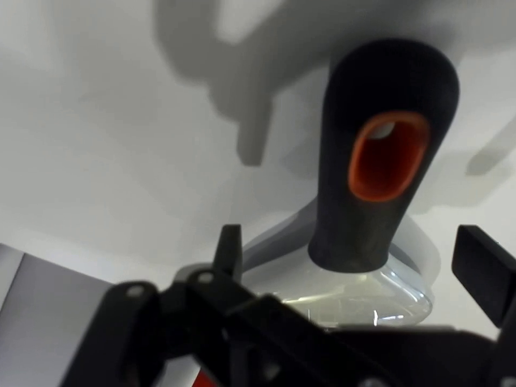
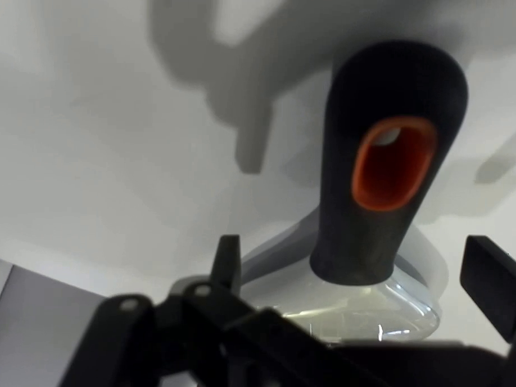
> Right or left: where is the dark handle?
Right
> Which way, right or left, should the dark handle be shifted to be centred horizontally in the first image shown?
Left
